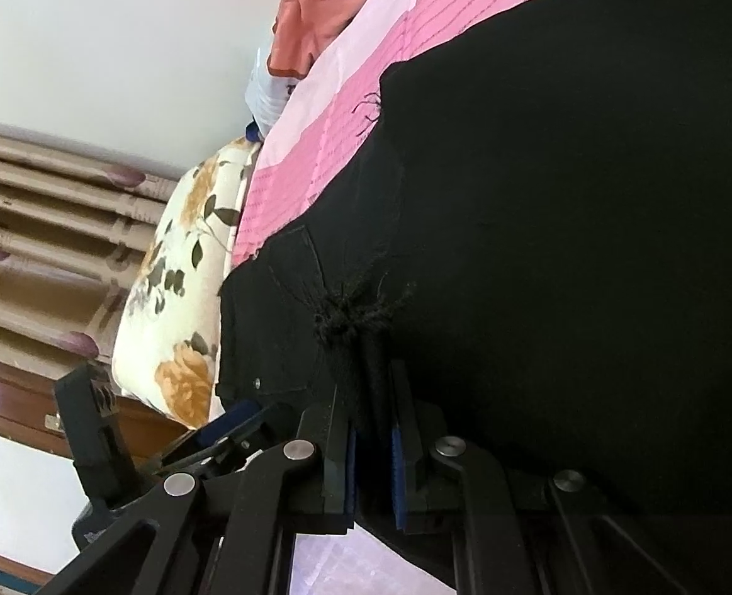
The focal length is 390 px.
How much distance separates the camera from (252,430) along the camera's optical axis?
0.723 feet

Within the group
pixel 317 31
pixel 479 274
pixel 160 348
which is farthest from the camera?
pixel 160 348

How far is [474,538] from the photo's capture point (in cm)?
5.6

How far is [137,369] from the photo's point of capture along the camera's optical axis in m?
0.73

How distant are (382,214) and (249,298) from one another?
19.1cm

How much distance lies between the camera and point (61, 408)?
0.17 metres

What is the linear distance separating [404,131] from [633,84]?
0.370ft

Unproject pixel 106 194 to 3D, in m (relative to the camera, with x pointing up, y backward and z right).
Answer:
(0.296, -0.950, -0.787)

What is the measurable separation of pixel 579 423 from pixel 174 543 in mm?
97

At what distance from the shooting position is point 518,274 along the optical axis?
113mm

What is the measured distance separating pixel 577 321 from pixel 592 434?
1.22 inches

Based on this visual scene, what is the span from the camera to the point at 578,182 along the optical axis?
96 millimetres

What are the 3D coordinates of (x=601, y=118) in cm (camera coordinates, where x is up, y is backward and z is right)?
(5.1, -8.9, 6.9)

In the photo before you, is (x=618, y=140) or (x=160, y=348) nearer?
(x=618, y=140)

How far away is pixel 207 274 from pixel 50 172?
2.623 feet

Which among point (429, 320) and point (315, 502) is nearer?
point (315, 502)

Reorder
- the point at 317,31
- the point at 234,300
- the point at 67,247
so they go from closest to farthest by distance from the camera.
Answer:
1. the point at 234,300
2. the point at 317,31
3. the point at 67,247

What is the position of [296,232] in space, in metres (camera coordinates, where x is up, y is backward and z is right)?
(0.046, -0.270, -0.050)

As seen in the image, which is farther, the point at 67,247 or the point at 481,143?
the point at 67,247

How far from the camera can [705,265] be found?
0.06m

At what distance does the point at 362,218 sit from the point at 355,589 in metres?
0.19

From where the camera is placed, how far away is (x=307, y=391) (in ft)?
0.76

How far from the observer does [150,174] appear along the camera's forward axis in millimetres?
1043
